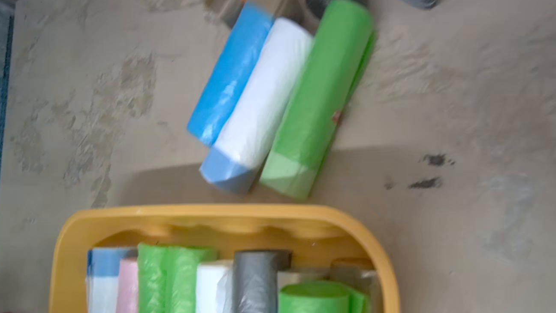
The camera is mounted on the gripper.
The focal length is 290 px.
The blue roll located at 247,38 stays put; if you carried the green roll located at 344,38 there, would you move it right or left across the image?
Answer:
Left
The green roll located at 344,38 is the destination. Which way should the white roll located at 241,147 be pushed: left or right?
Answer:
Right
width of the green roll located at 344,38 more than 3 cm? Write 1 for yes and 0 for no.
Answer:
1
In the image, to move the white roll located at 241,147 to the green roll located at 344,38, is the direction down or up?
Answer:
Up
